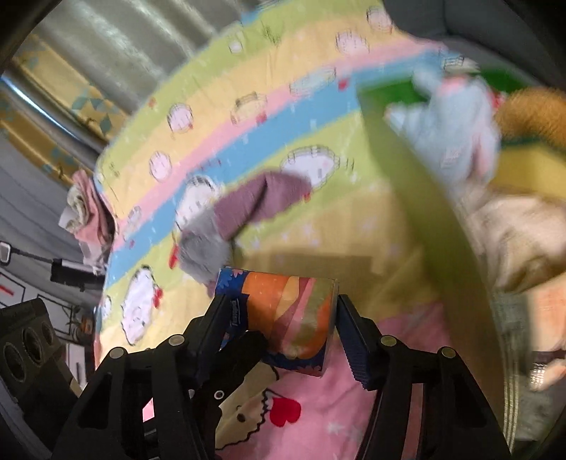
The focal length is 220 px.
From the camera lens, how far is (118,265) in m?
0.450

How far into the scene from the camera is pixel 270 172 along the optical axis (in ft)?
0.724

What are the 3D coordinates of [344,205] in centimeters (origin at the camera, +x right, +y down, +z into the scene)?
(5.8, -3.3, 19.3)

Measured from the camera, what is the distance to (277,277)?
4.59 inches

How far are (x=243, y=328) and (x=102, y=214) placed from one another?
73.9 centimetres

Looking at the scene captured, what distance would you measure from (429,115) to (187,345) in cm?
17.3

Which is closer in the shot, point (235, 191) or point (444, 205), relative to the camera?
point (444, 205)

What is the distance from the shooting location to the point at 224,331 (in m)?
0.099

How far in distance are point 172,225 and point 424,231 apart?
375mm

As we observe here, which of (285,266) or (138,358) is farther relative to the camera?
(285,266)

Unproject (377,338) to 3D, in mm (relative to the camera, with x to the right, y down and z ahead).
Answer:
(40, 40, 77)

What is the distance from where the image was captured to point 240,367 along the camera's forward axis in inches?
3.50

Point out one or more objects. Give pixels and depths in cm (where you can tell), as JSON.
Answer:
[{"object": "light blue plush", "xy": [456, 131]}, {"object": "green box", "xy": [417, 198], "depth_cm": 10.9}]

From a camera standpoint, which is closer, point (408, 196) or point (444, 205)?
point (444, 205)

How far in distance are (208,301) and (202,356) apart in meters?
0.171

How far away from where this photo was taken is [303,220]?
0.688 ft

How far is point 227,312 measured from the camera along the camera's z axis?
0.109m

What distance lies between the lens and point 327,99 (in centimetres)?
27.8
